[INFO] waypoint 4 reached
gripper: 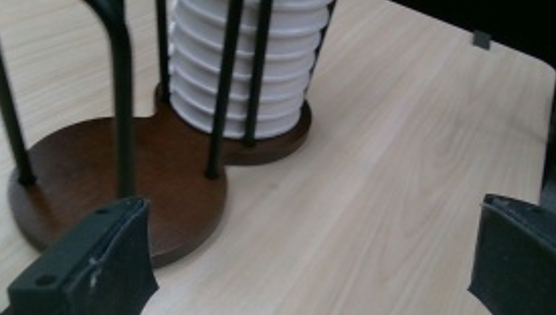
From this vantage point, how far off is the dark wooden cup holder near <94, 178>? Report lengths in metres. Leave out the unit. 0.221
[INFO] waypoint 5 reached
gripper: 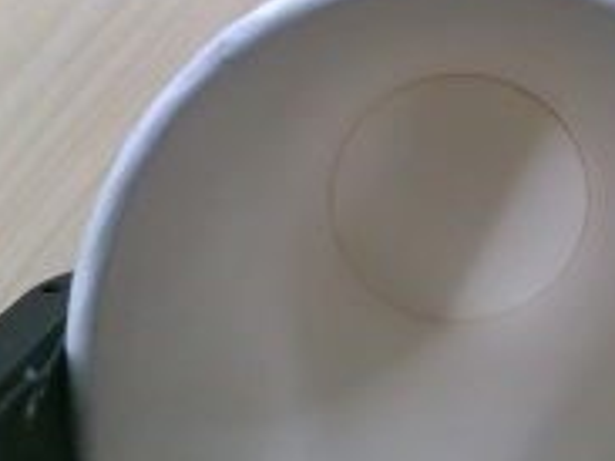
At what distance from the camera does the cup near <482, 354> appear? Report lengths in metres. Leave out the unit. 0.130
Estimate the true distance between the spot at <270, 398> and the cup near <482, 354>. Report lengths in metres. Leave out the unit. 0.046
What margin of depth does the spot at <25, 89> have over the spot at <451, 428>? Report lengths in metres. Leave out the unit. 0.141
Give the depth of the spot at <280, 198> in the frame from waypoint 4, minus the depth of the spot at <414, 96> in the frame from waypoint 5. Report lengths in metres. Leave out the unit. 0.129
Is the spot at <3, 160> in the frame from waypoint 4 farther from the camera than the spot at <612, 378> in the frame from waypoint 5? Yep.
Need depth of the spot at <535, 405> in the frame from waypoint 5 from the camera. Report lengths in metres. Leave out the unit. 0.110
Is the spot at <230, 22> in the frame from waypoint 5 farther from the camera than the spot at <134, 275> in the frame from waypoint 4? Yep.
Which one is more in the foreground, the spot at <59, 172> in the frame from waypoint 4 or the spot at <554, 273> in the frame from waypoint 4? spot at <554, 273> in the frame from waypoint 4
